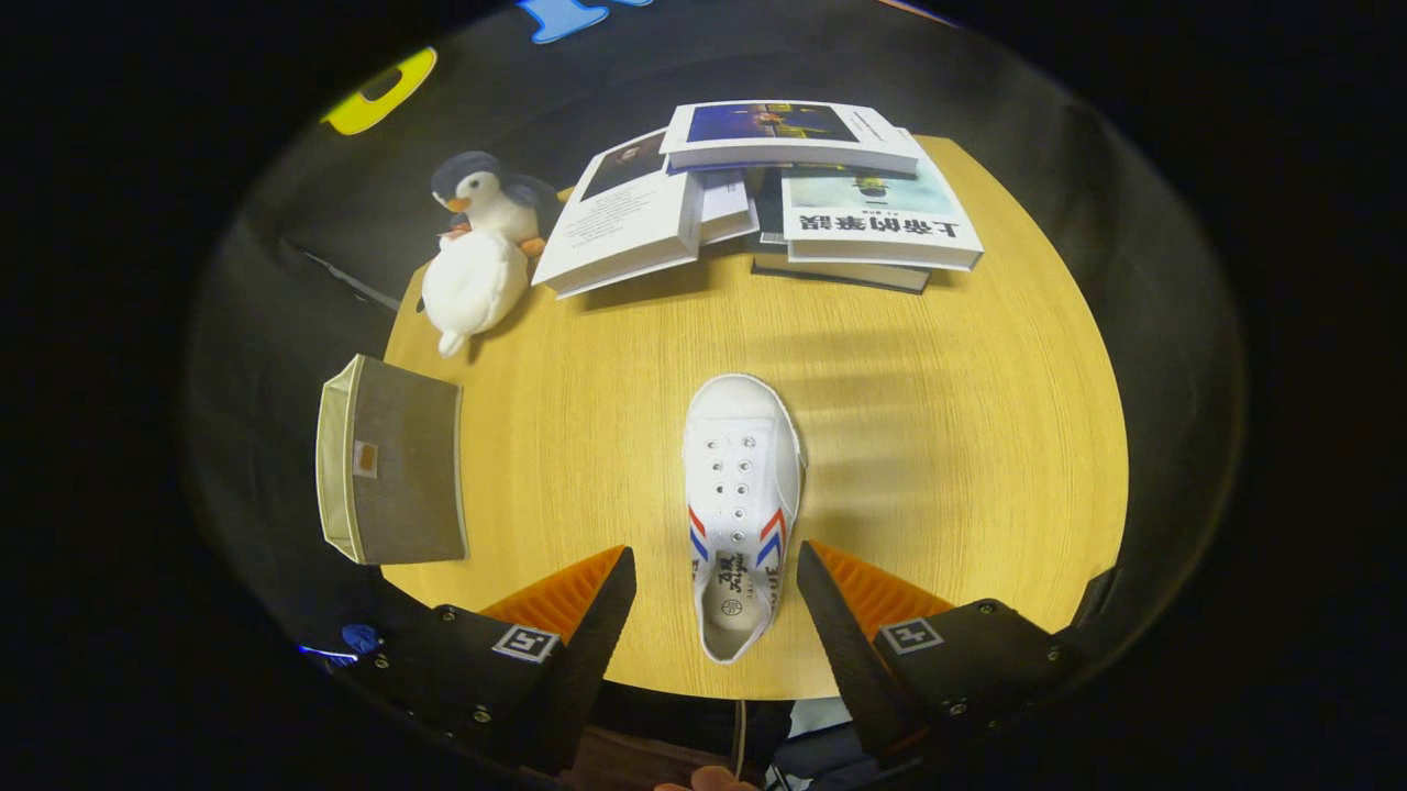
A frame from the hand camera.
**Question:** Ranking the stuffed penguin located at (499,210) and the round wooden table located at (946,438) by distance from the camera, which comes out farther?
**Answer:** My answer is the stuffed penguin.

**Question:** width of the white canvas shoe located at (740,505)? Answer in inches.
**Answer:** I'd estimate 3.0 inches.

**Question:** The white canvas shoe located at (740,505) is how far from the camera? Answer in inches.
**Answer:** Roughly 9.1 inches from the viewpoint.

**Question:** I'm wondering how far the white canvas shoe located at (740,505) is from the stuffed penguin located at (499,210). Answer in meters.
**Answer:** Just about 0.488 meters.

